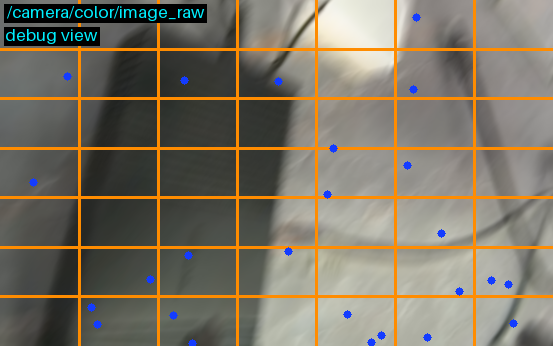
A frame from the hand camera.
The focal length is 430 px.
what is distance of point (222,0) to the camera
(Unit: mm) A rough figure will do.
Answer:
198
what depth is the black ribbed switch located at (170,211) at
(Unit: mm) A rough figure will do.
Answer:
158
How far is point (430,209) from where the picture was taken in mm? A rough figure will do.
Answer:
290
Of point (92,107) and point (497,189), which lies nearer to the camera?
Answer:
point (92,107)
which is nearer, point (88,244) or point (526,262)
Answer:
point (88,244)
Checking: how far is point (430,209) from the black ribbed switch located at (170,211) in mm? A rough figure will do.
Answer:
193
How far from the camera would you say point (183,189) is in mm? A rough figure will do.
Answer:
161
